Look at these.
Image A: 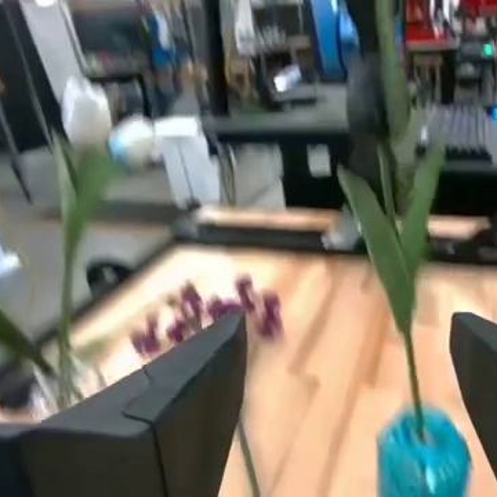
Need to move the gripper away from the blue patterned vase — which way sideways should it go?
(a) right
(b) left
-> b
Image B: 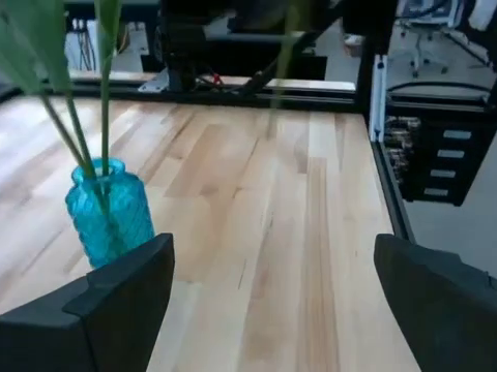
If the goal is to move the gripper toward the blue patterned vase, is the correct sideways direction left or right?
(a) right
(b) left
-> b
